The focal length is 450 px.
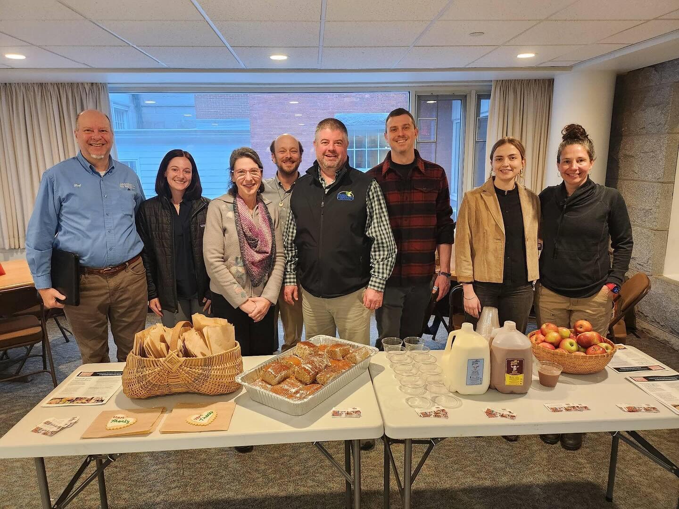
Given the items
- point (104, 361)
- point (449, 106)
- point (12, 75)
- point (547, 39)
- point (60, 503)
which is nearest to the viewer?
point (60, 503)

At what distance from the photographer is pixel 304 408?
4.40 feet

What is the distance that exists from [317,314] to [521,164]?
124 cm

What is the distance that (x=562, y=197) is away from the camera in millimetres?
2307

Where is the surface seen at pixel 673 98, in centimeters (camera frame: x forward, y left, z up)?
(369, -272, 127)

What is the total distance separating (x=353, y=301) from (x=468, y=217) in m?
0.71

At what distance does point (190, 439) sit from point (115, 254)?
1.34m

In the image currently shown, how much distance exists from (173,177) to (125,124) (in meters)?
3.48

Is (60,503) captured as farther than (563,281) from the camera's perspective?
No

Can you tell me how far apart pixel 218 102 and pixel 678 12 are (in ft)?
14.0

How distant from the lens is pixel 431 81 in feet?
15.9

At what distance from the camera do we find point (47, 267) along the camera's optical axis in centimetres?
223

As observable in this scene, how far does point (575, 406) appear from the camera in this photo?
140 cm

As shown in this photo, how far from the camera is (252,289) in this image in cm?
224

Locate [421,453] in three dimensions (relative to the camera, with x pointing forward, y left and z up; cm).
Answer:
(231, -42, -101)

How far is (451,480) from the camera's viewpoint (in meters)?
2.11

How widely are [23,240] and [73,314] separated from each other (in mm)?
3234

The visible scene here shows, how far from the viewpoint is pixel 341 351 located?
1593 millimetres

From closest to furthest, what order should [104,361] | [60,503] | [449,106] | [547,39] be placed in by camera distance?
1. [60,503]
2. [104,361]
3. [547,39]
4. [449,106]

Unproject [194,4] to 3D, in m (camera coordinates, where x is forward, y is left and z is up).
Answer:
(2.39, 0.77, 1.32)

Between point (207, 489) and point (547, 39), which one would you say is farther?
point (547, 39)

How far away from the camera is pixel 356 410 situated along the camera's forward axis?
1382mm
